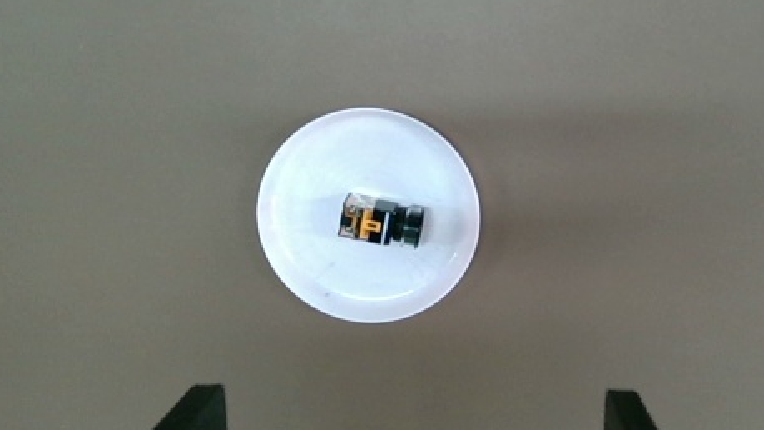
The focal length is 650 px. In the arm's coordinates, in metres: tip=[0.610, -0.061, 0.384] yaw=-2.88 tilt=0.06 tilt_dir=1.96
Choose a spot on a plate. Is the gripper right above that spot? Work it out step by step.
Plate: pixel (328, 269)
Spot straight below the gripper: (442, 163)
Error right in the picture: about -0.100 m
Error up in the picture: about -0.091 m
Picture right, in the arm's axes = (cos(yaw), sin(yaw)) = (cos(-2.88), sin(-2.88)) = (-0.966, -0.259)
Picture up, in the arm's axes = (-sin(yaw), cos(yaw)) = (0.259, -0.966)
Move = error right * picture right + error up * picture up = -0.100 * (-0.966, -0.259) + (-0.091) * (0.259, -0.966) = (0.073, 0.114) m
New position = tip + move = (0.610, -0.061) + (0.073, 0.114) = (0.683, 0.053) m
Length of the move = sqrt(0.073^2 + 0.114^2) = 0.135 m
Lined up (within 0.02 m)? 0.135 >= 0.02, so no
